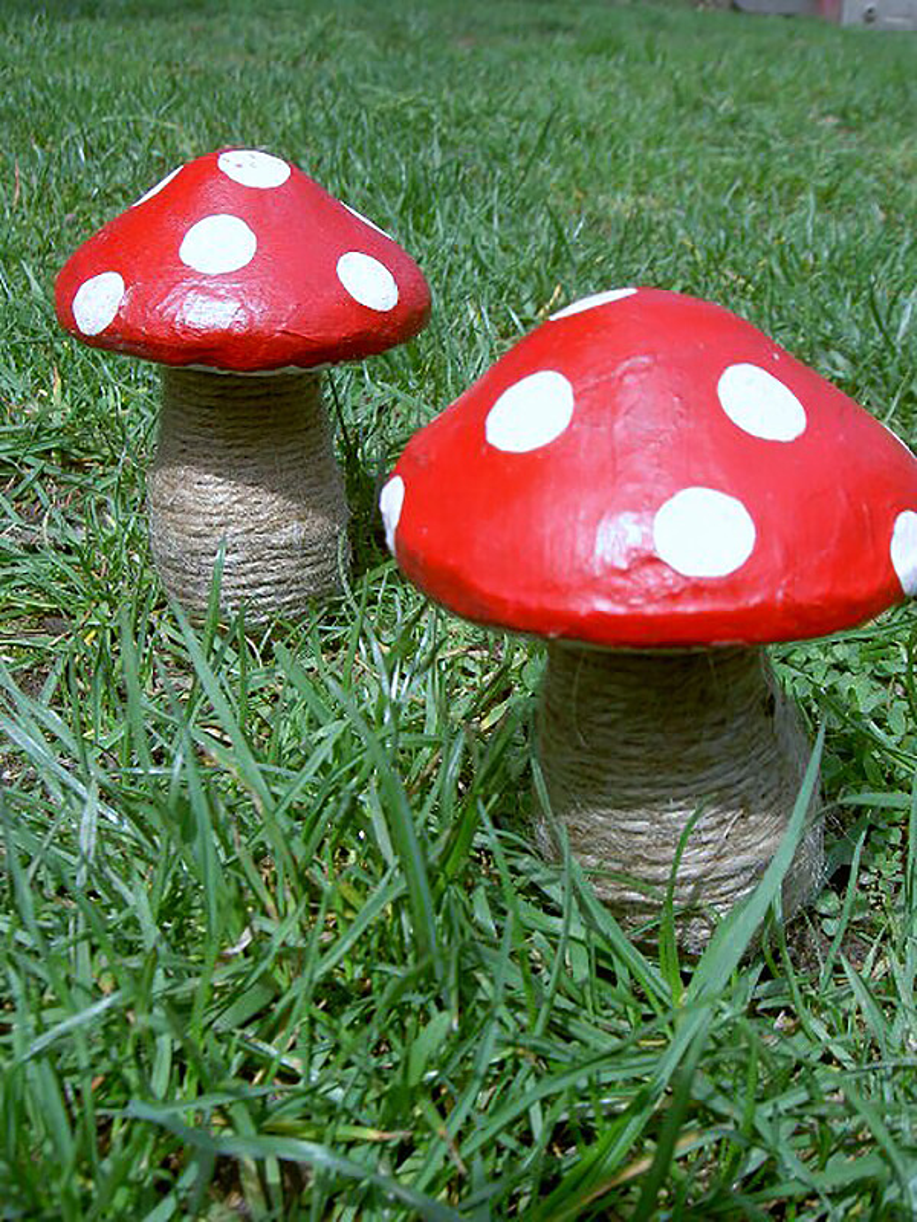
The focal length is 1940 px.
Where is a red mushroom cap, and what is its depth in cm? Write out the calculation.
Pixel: (242, 274)
Endpoints: (61, 271), (422, 277)
Size in pixels = √((422 − 61)² + (277 − 271)²) = 361 px
Actual size ≈ 12.4 cm
Distance = focal length × actual size / size in pixels = 1940 × 12.4 / 361 = 66.6 cm
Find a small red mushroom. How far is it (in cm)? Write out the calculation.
Pixel: (243, 364)
Endpoints: (234, 148), (257, 616)
Size in pixels = √((257 − 234)² + (616 − 148)²) = 469 px
Actual size ≈ 16.5 cm
Distance = focal length × actual size / size in pixels = 1940 × 16.5 / 469 = 68.3 cm
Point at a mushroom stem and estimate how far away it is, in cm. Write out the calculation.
Pixel: (674, 776)
Endpoints: (561, 645), (787, 917)
Size in pixels = √((787 − 561)² + (917 − 645)²) = 354 px
Actual size ≈ 10.6 cm
Distance = focal length × actual size / size in pixels = 1940 × 10.6 / 354 = 58.1 cm
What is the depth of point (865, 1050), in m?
0.56
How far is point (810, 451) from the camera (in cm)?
52.6
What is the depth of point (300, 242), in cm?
67.4
